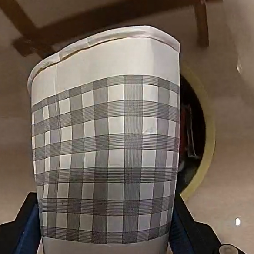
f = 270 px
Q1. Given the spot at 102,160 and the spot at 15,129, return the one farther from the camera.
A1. the spot at 15,129

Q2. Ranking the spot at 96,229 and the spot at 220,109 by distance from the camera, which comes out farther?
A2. the spot at 220,109

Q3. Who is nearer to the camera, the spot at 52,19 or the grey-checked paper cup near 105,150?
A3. the grey-checked paper cup near 105,150

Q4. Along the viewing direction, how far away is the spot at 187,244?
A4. about 8.5 cm

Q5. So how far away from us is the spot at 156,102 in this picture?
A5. about 9.2 cm

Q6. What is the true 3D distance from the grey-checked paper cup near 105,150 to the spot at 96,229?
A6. about 2.7 cm

